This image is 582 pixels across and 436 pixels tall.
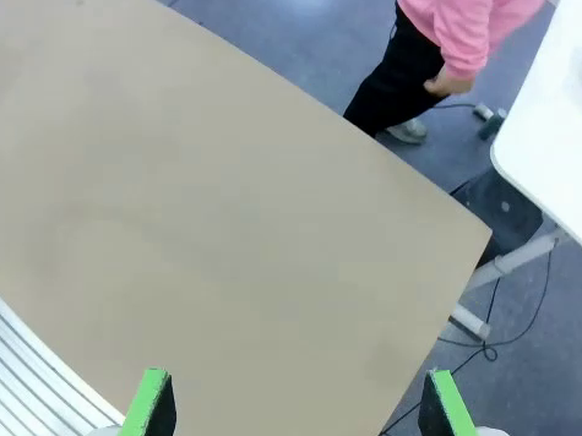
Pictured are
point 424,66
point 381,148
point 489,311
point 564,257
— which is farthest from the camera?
point 564,257

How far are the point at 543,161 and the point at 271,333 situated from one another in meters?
0.675

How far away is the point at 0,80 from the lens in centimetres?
69.9

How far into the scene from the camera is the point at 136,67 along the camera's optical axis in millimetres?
748

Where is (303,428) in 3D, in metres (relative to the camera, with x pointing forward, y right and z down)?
(0.565, 0.016, 0.289)

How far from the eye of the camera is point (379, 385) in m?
0.604

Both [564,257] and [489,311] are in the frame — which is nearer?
[489,311]

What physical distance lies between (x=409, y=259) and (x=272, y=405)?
0.312 metres

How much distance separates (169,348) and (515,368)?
4.966 ft

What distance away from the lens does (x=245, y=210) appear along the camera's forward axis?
67.5cm

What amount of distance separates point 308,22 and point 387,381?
190.6 cm

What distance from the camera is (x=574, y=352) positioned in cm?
162.6

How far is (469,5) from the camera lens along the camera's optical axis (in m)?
0.747

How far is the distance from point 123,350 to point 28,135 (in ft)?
1.339

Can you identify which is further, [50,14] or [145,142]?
[50,14]

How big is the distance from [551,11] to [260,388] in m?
3.339

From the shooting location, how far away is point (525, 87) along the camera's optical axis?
0.917m

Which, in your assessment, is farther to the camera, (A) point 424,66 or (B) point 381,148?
(A) point 424,66

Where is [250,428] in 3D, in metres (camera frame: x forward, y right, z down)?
(0.554, -0.056, 0.284)

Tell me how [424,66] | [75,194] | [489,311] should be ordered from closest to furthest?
[75,194], [424,66], [489,311]

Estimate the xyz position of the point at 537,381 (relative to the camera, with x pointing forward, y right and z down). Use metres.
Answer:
(1.551, 1.022, 0.661)

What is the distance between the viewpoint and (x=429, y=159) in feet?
6.116

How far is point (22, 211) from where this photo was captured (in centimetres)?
61.6
